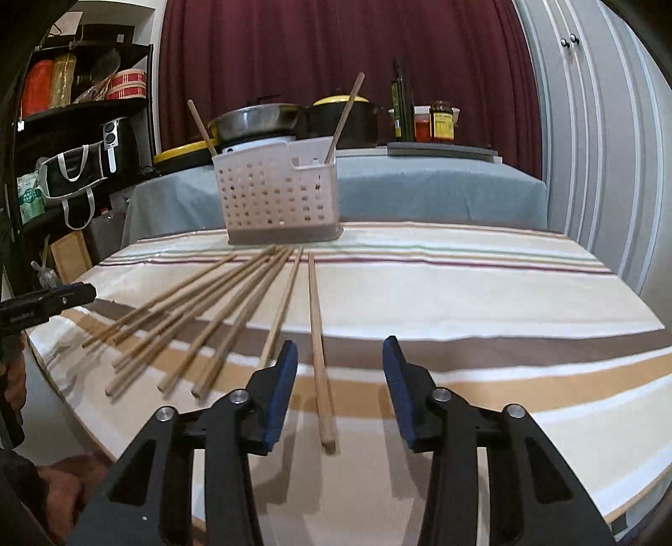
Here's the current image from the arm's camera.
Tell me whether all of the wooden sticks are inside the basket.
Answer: No, many of the sticks are lying outside the basket.
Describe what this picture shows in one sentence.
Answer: A gripper with two dark-tipped fingers reaches toward wooden sticks lying on a striped cloth, with a perforated basket holding two more sticks behind them.
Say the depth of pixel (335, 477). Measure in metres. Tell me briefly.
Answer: From where the picture was taken, pixel (335, 477) is about 0.089 m away.
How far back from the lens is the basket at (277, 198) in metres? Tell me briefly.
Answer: Looking through the camera, the basket at (277, 198) is about 0.334 m away.
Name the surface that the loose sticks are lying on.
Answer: A table with a striped cloth
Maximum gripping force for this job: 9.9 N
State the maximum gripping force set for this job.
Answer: The maximum gripping force is 9.9 N.
